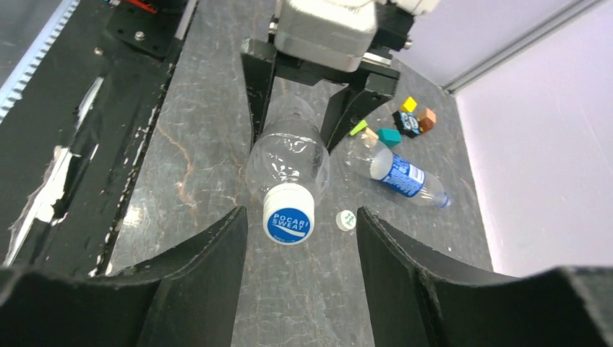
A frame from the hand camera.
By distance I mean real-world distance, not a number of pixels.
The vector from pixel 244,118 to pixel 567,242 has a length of 25.5 inches.
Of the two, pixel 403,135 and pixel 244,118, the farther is pixel 403,135.
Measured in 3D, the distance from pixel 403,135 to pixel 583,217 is 14.5 inches.
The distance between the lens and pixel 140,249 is 12.1 inches.
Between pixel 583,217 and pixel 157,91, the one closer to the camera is pixel 157,91.
